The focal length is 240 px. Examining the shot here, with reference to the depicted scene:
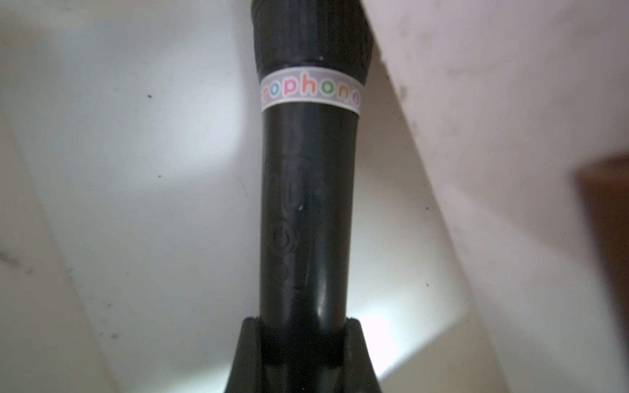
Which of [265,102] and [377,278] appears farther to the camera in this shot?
[377,278]

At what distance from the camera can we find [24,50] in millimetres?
89

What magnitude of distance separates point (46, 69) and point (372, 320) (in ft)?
0.547

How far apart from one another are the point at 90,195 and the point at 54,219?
0.015 metres

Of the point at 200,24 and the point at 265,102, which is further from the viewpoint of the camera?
the point at 200,24

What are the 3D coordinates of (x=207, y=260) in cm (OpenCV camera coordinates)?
(-4.6, 2.6, 10.1)

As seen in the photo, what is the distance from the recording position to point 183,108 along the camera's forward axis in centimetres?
9.9

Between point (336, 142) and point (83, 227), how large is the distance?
10.3 cm

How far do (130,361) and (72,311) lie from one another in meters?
0.029

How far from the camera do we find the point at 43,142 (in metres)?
0.090

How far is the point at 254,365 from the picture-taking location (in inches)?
2.53

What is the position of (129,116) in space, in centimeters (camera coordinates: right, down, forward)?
(-7.5, -3.0, 9.5)

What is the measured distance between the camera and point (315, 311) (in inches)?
2.78

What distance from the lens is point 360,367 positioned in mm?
66

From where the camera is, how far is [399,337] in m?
0.116

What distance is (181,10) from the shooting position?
0.099m

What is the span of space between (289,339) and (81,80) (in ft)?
0.396

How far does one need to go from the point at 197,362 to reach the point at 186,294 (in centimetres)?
2.7

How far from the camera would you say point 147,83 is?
3.80 inches

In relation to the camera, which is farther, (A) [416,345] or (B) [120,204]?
(A) [416,345]

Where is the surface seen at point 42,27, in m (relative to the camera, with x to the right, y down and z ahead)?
(-0.107, -0.062, 0.090)
